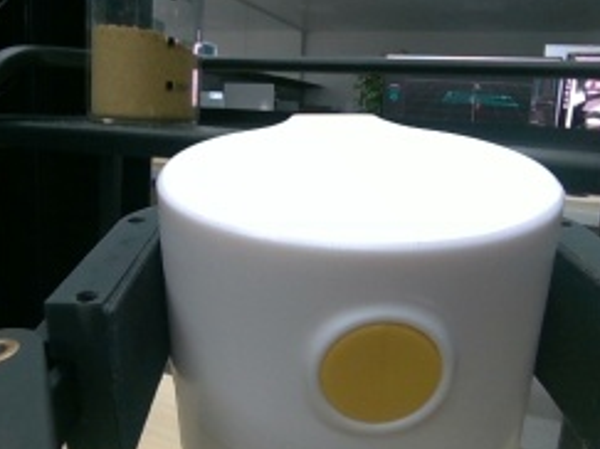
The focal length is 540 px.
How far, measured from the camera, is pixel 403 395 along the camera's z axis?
2.79 inches

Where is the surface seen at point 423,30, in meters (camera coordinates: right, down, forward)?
(1.317, -2.074, 5.660)

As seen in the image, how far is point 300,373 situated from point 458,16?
19.028 feet

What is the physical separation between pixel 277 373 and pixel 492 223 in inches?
1.34

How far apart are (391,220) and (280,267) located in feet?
0.049

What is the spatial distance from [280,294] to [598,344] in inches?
1.84

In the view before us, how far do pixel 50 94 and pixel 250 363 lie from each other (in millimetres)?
1533

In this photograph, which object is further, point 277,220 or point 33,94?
point 33,94

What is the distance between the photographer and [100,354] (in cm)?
7.3

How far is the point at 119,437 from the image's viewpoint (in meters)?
0.077

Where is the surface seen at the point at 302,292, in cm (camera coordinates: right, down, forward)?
(0.0, 0.8, 6.7)

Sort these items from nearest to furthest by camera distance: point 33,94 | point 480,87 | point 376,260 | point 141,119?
point 376,260, point 141,119, point 33,94, point 480,87

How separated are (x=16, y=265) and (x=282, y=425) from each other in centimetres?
144.0

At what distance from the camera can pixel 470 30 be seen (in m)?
5.474

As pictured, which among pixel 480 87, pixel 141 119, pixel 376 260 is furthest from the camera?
pixel 480 87

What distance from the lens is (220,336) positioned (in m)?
0.074

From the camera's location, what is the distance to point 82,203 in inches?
55.80

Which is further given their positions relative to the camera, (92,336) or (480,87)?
(480,87)

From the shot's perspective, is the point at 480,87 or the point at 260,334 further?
the point at 480,87

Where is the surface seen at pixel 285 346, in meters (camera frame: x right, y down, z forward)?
(-0.002, 0.016, 0.070)

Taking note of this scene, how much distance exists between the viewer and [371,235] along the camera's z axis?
66 mm

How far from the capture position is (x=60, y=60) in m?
0.262

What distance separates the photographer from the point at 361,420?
7.2 centimetres
